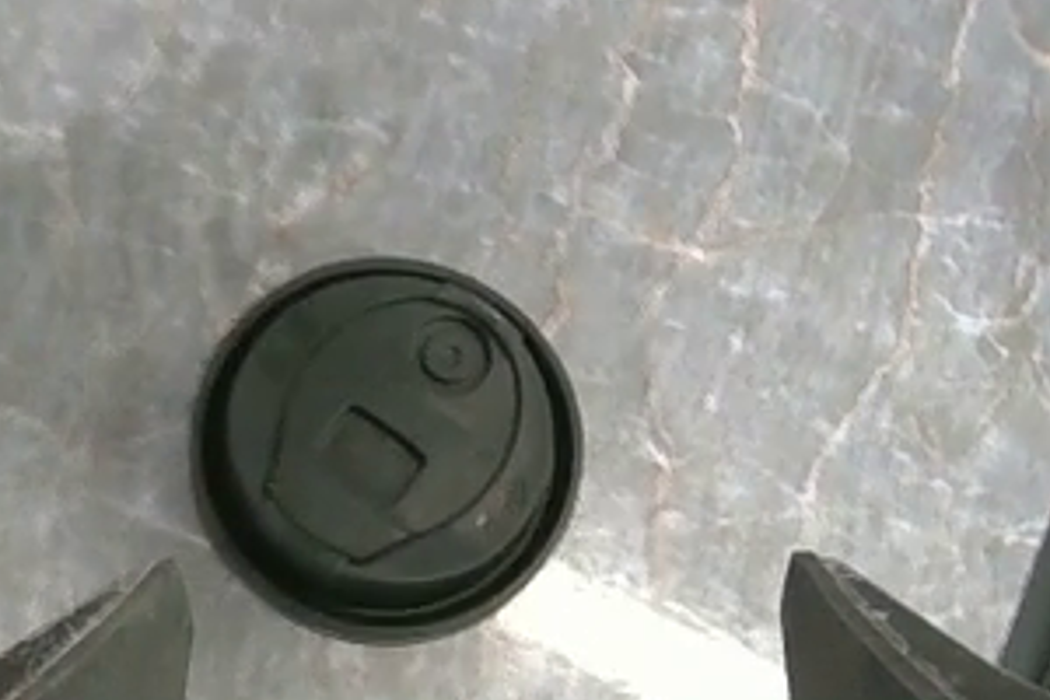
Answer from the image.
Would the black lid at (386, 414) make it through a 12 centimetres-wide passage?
Yep

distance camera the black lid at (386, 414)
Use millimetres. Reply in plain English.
The black lid at (386, 414) is at a depth of 299 millimetres.

